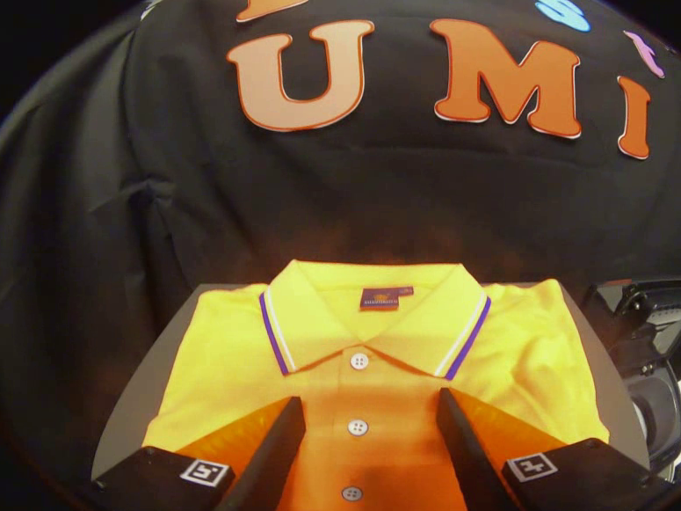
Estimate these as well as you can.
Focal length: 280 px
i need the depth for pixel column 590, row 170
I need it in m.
0.492 m
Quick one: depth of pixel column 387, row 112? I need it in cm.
52.1 cm
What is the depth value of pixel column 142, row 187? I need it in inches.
21.5 in
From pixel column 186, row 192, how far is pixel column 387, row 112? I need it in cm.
52.1 cm
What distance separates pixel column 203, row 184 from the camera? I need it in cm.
64.4 cm
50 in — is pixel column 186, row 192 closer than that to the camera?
Yes
